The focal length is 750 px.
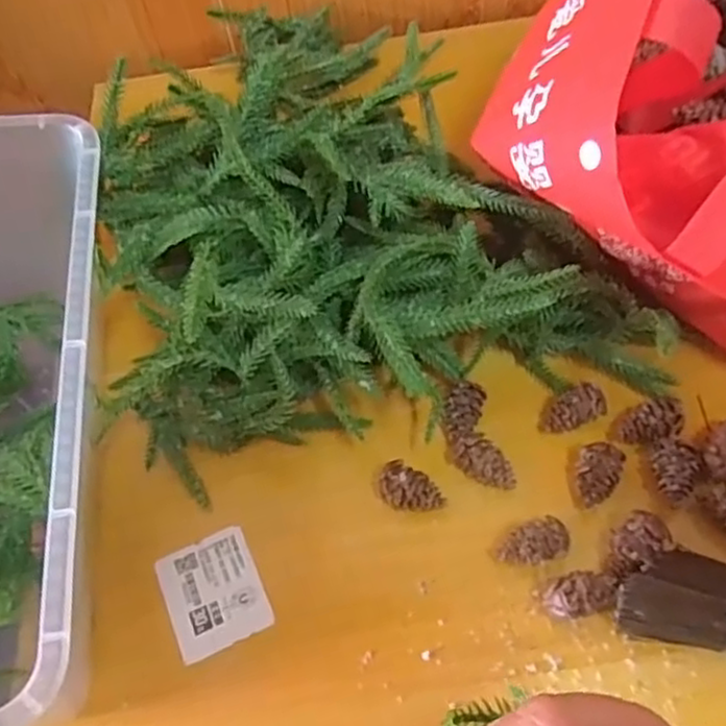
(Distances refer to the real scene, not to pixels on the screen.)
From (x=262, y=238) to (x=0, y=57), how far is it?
37.8cm

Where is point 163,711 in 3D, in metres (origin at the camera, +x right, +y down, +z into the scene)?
(-0.095, 0.166, 0.355)

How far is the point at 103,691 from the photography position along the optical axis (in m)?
0.360

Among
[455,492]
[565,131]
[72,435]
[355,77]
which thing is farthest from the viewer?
[355,77]

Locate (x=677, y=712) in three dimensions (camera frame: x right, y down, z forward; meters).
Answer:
(0.142, 0.158, 0.337)

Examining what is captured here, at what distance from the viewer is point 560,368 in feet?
1.426

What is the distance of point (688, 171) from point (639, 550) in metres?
0.176

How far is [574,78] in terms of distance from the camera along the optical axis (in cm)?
32.5

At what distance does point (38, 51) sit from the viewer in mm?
620

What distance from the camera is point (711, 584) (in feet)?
1.119

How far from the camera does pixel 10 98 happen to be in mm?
662

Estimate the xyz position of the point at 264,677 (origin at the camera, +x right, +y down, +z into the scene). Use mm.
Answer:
(-48, 153, 363)

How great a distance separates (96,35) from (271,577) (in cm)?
47.3

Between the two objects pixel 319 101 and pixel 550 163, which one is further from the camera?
pixel 319 101

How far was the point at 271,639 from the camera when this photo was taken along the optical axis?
0.373m

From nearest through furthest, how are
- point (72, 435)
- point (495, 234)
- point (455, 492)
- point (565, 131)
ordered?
point (72, 435), point (565, 131), point (455, 492), point (495, 234)

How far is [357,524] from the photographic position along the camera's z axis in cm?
40.0

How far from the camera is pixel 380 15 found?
0.616 metres

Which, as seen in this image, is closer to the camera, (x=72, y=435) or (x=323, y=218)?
(x=72, y=435)

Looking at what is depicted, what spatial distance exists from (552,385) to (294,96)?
30.4 centimetres

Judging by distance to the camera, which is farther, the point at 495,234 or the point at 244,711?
the point at 495,234

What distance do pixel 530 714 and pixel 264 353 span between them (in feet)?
0.866

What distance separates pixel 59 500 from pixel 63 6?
1.573 ft
